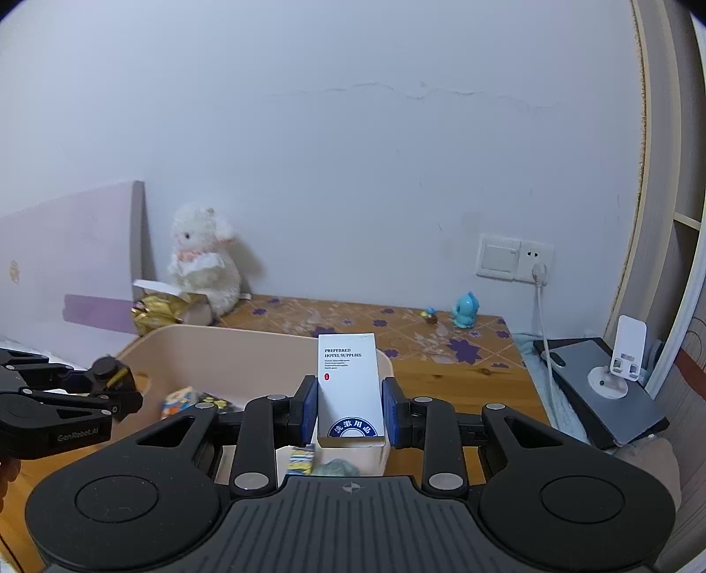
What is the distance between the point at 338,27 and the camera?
0.466 metres

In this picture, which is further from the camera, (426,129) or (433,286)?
(433,286)

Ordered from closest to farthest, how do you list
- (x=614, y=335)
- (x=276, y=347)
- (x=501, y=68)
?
(x=276, y=347), (x=501, y=68), (x=614, y=335)

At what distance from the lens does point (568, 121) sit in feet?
1.560

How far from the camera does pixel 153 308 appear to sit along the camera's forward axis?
1.784ft

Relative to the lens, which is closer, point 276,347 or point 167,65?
point 276,347

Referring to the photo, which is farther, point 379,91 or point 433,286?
point 433,286

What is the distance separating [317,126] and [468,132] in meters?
0.290

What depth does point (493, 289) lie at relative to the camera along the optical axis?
0.662m

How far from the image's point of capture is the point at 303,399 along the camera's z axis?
107 mm

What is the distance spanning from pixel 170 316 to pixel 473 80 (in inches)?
28.09

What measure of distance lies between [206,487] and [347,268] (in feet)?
2.124

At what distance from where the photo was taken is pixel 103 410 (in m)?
0.162

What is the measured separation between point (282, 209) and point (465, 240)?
0.377 m

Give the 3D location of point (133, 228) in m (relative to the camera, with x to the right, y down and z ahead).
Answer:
(-0.519, -0.195, 0.652)

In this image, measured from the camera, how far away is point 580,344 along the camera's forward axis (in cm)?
61.8

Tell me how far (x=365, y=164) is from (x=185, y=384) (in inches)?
19.32

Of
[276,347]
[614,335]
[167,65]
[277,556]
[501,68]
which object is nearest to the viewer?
[277,556]

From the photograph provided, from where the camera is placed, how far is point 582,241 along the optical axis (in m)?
0.580

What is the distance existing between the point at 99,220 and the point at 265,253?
475mm

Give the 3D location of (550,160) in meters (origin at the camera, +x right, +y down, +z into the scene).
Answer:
(0.398, -0.298, 0.522)

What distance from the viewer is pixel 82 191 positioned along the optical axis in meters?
0.643

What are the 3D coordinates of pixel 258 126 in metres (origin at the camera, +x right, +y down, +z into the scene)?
(-0.184, -0.370, 0.576)
